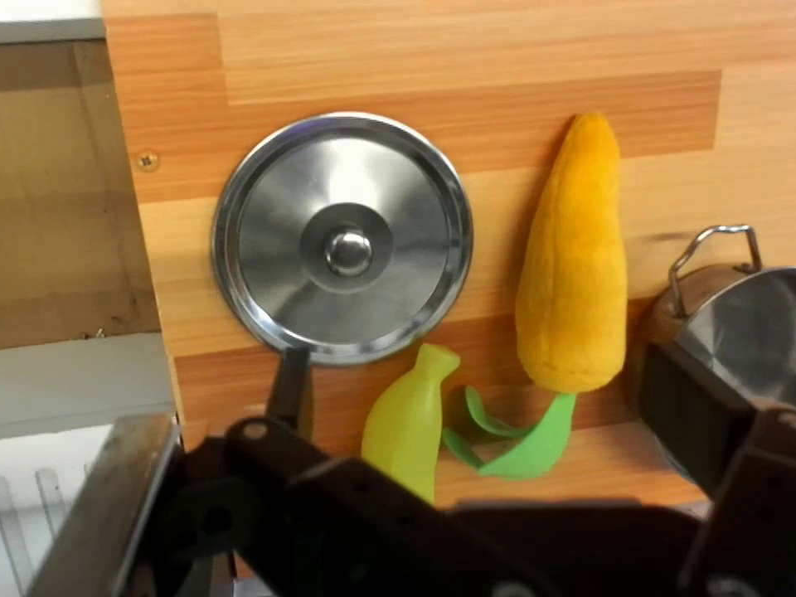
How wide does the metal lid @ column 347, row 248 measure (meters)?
Close to 0.099 meters.
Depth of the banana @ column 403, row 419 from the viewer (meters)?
Depth: 0.242 meters.
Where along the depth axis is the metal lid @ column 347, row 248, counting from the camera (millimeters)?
Around 234 millimeters.
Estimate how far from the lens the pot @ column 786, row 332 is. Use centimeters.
Estimated at 24.5 centimeters.
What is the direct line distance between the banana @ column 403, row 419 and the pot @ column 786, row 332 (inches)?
approx 6.2 inches
